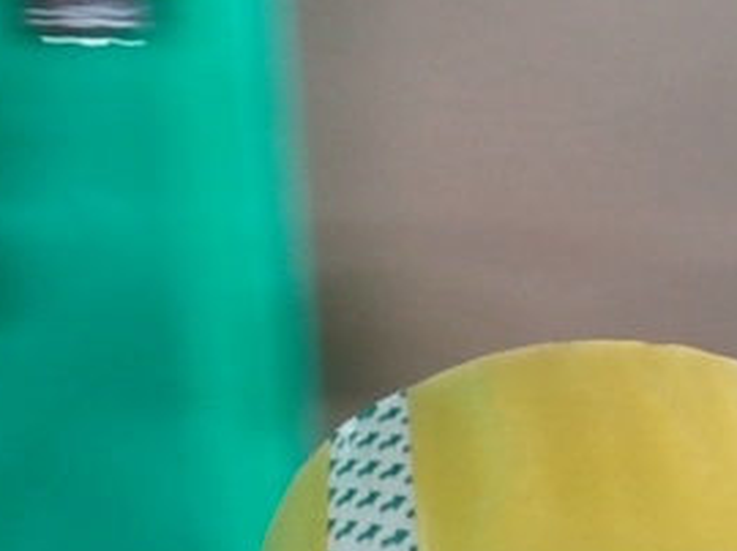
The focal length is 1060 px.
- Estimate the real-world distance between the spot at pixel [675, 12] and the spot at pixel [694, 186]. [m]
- Approximately 0.044 m.
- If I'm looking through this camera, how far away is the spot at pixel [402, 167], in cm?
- I'd estimate 26.9 cm.
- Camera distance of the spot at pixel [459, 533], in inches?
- 4.9 in, roughly.
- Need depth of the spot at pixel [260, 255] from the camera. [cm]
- Estimated at 25.0 cm.
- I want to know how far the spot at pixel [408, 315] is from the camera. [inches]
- It's about 11.1 in away.
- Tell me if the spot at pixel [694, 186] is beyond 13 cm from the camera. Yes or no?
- yes
